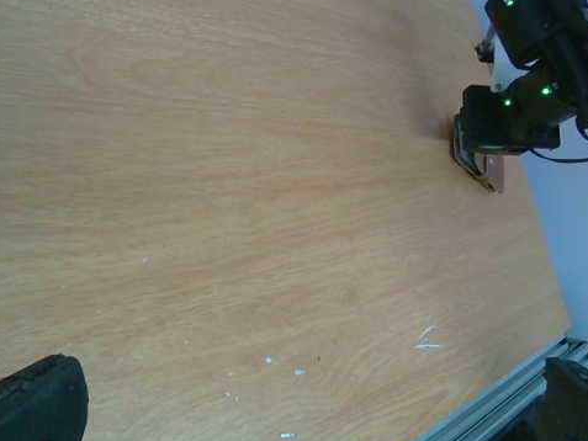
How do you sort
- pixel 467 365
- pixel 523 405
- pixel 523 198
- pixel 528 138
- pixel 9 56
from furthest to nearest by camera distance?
pixel 523 198, pixel 523 405, pixel 467 365, pixel 528 138, pixel 9 56

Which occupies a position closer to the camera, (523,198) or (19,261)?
(19,261)

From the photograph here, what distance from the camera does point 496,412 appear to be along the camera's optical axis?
1.757 feet

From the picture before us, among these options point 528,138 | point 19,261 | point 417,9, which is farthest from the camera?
point 417,9

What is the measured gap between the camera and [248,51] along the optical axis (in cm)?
42.5

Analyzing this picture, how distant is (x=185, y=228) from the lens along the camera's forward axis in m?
0.34

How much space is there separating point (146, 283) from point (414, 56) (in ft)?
1.54

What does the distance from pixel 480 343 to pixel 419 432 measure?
152mm

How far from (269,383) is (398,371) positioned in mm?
150

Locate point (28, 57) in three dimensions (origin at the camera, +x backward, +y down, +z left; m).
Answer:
(-0.300, -0.101, 0.164)

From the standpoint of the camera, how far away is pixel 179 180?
34.7 centimetres

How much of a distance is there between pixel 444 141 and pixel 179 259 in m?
0.41

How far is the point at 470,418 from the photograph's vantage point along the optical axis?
0.50 m

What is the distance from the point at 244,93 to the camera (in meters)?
0.41

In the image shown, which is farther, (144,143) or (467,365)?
(467,365)

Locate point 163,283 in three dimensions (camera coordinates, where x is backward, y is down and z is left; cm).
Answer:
(-32.0, 4.2, 8.6)

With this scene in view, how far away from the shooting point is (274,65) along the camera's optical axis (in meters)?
0.44

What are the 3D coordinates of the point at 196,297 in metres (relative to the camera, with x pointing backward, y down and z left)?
(-0.333, 0.053, 0.067)

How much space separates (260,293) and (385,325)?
14.4 centimetres

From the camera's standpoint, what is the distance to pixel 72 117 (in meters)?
0.31

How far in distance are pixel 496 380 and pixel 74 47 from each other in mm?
535

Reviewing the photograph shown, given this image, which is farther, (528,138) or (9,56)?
(528,138)

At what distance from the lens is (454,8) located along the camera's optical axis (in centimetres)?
74.0
